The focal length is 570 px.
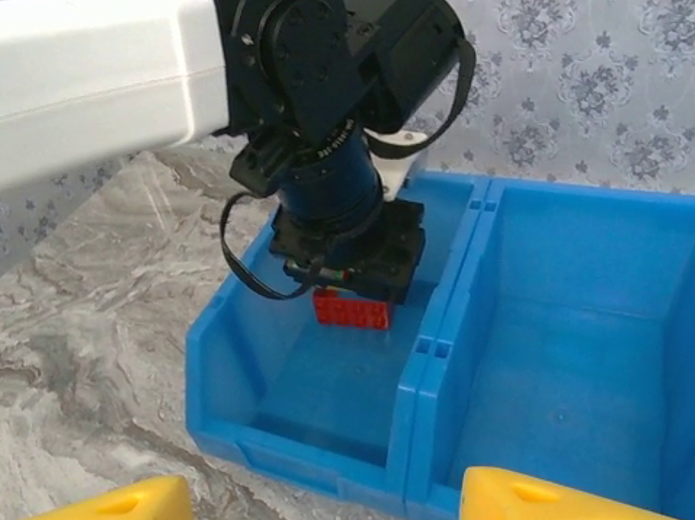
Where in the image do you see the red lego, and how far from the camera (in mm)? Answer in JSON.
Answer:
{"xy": [352, 310], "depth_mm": 473}

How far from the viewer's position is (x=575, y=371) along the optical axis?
16.80 inches

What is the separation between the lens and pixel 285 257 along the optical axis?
373 mm

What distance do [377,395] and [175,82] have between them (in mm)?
298

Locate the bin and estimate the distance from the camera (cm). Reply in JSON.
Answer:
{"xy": [429, 350], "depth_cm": 32.2}

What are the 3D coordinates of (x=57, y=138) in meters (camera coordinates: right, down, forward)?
(-0.093, -0.039, 0.179)

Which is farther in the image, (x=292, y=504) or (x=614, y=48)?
(x=614, y=48)

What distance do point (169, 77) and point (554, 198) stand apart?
0.304 m

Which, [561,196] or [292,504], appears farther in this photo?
[561,196]

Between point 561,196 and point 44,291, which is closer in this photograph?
point 561,196

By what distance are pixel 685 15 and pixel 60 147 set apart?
0.496 meters

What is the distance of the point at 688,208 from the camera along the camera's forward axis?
1.261ft

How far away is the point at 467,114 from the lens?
1.980 ft

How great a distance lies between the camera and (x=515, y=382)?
1.398 feet

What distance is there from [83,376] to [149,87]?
1.231 ft

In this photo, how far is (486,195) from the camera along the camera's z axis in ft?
1.383

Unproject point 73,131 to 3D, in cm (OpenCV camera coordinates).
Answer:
(-8.9, -4.2, 18.2)

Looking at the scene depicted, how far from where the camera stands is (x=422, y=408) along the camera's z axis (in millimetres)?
302

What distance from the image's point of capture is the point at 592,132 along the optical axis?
0.566 m
